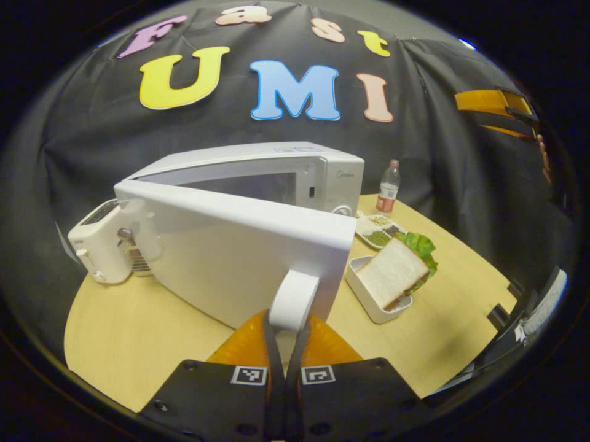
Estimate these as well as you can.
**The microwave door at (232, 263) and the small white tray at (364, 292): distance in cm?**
Approx. 27.4cm

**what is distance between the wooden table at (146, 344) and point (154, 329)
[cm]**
Approx. 4.3cm

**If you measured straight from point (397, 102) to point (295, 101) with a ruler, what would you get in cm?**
Approx. 54.0cm

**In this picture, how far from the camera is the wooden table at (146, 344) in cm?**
Approx. 20.7cm

